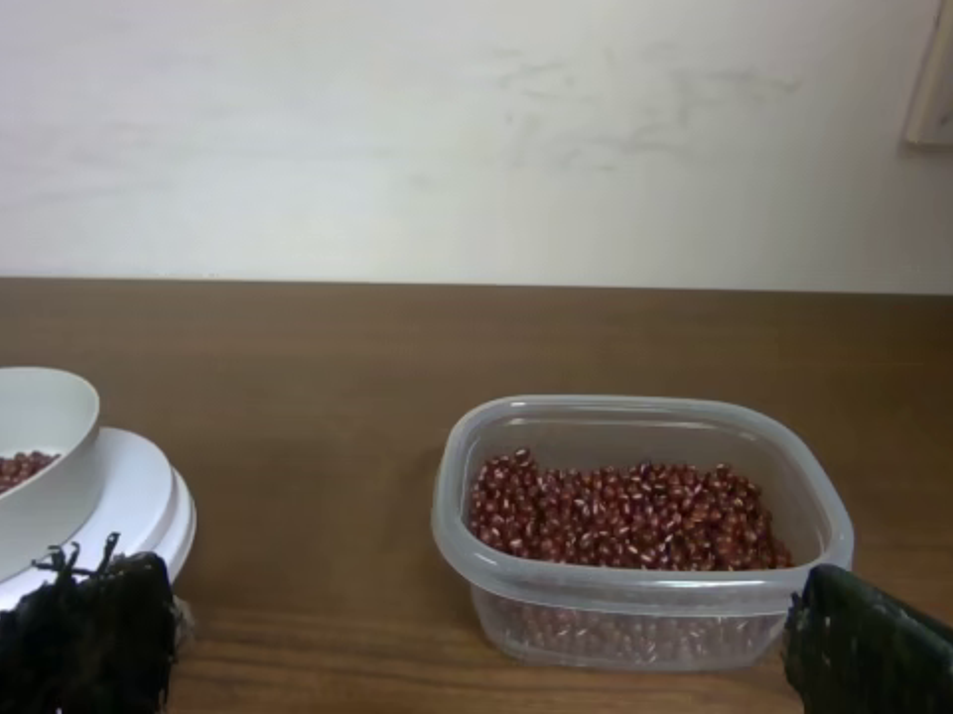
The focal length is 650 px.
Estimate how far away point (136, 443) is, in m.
0.340
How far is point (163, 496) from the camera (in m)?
0.310
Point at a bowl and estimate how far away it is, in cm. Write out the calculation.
Location: (582, 615)
Endpoints: (433, 533), (852, 533)
Size in pixels = 852 - 433 = 419 px
Actual size: about 15.5 cm
Distance from the camera = focal length * actual size / size in pixels = 650 * 15.5 / 419 = 24.0 cm
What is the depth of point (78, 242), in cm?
62.5
